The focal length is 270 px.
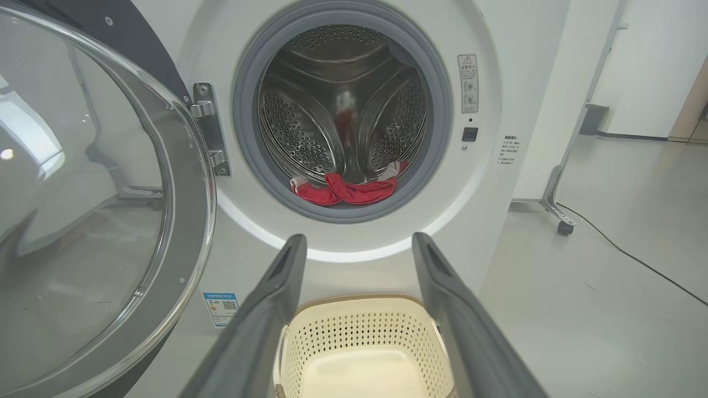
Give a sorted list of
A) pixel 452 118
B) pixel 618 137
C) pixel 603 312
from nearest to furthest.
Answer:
pixel 452 118, pixel 603 312, pixel 618 137

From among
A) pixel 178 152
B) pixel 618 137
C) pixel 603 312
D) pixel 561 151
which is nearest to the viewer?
pixel 178 152

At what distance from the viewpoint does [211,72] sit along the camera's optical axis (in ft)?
1.17

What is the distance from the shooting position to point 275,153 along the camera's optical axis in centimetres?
43.4

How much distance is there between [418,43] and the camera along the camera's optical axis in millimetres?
353

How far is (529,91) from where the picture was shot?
35.4cm

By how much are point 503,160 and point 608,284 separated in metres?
0.74

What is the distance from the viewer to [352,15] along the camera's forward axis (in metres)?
0.33

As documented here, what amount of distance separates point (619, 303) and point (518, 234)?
0.38 metres

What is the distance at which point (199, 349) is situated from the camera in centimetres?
51.3

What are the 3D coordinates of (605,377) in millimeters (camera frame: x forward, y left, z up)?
(582, -567, -374)

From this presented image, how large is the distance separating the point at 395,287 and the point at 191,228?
351 mm

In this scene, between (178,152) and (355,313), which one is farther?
(355,313)

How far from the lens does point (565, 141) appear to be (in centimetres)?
98.9

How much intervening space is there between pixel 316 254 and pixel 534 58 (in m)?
0.42

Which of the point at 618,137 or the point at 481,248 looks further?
the point at 618,137

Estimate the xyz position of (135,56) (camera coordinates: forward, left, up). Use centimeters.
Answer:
(25.1, 21.2, 15.2)

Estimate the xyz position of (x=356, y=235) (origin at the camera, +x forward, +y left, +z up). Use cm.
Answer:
(47.1, -0.3, -4.1)

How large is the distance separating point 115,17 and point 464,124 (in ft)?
1.34

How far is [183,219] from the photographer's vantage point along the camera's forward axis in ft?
0.97

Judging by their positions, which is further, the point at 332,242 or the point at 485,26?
the point at 332,242

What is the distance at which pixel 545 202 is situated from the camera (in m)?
1.09

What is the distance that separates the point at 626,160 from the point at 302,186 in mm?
2329
